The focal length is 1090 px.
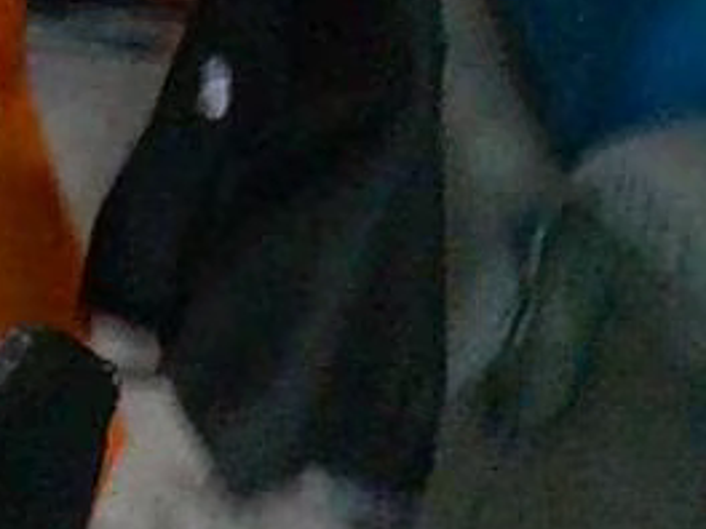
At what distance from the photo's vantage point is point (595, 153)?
67.8 centimetres

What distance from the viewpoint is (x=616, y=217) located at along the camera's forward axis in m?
0.626

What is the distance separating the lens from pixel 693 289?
557mm

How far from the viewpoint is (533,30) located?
2.717 feet

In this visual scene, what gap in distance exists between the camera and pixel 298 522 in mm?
1009

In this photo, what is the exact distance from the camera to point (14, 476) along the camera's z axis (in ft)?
0.249

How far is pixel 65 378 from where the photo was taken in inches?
3.55

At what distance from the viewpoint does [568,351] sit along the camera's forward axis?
27.30 inches
